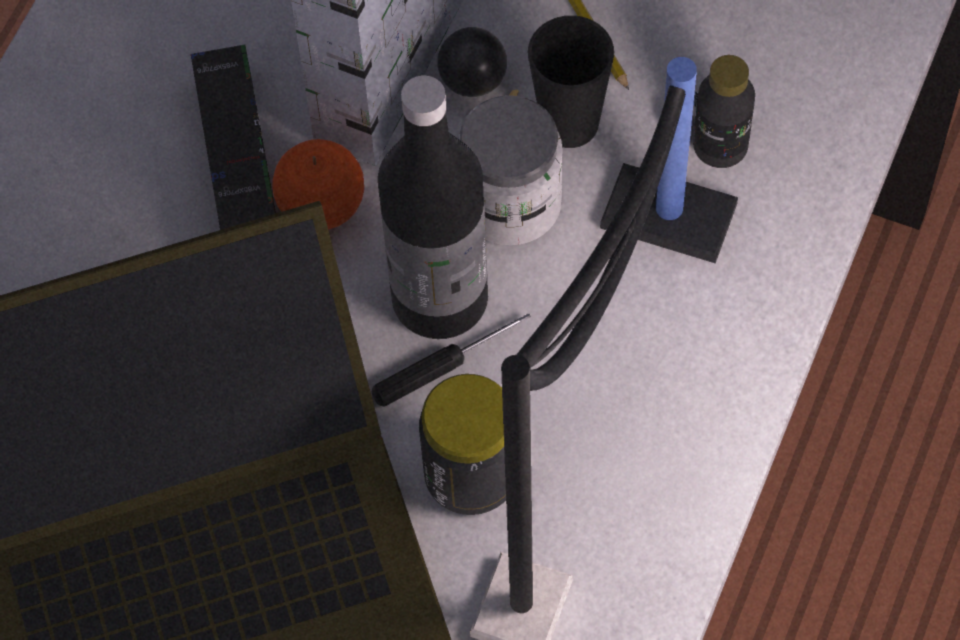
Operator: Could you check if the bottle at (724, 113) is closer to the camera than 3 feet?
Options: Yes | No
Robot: No
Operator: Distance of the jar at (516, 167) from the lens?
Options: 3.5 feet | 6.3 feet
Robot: 6.3 feet
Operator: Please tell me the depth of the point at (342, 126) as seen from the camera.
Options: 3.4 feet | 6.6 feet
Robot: 6.6 feet
